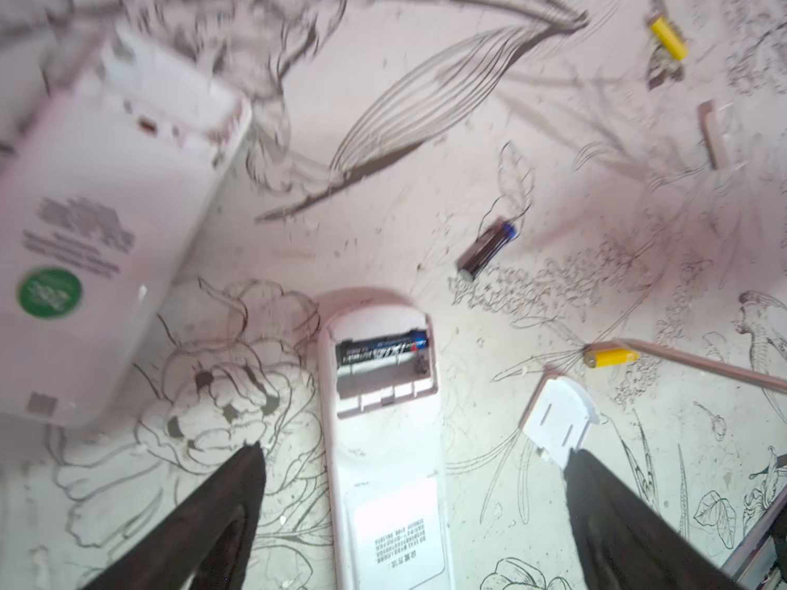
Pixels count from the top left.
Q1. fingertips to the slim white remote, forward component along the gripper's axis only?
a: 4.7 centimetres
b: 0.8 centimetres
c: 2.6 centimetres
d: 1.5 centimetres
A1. a: 4.7 centimetres

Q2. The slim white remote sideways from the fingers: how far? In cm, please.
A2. left 1.0 centimetres

